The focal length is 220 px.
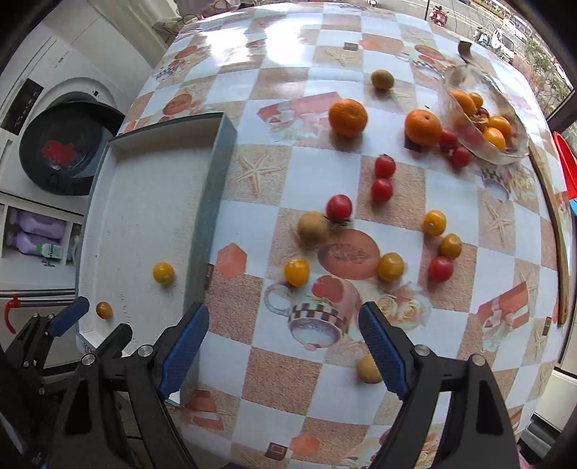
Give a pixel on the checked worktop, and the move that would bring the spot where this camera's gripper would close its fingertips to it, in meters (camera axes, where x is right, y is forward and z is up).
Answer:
(281, 379), offset (-0.002, 0.049, -0.086)

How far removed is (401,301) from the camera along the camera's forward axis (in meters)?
0.167

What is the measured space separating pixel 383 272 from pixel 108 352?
225 millimetres

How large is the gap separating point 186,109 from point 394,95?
0.872 ft

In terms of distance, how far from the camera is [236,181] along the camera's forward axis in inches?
8.27

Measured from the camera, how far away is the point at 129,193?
238 mm

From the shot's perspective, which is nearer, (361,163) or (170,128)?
(361,163)

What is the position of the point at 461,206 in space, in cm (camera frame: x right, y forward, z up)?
(17.5, 16.3, 3.9)

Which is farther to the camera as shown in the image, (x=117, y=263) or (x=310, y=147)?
(x=117, y=263)

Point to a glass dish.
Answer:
(483, 115)

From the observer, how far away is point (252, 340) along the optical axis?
0.619ft

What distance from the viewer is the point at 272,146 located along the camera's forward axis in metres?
0.207

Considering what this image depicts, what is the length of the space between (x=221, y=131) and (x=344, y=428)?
312 millimetres

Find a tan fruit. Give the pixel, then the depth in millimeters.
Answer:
(367,369), 146 millimeters

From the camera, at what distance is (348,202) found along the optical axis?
0.169m

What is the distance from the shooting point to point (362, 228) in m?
0.181

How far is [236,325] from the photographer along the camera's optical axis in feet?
0.635

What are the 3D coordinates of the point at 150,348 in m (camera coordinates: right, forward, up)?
(-0.053, 0.070, -0.040)

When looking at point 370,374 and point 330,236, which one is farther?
point 330,236

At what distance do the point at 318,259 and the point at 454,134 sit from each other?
19.2 cm
